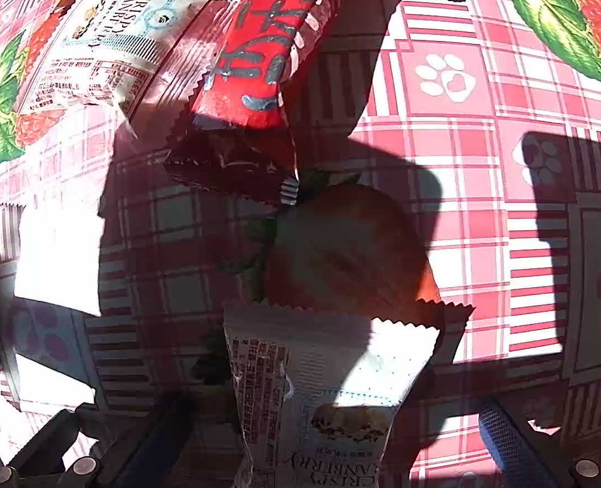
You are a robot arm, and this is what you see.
### Estimate the camera's range to the spot at (503,166). (in cm) Return JSON.
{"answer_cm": 10.3}

### distance from camera to the spot at (483,132) (cm)? Return JSON.
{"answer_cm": 10.3}

### Estimate how far from the lens the spot at (225,482) is. (in cm) Return JSON.
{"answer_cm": 12.5}

### Need depth of the spot at (190,456) from the camera. (in cm) Return JSON.
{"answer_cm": 12.5}

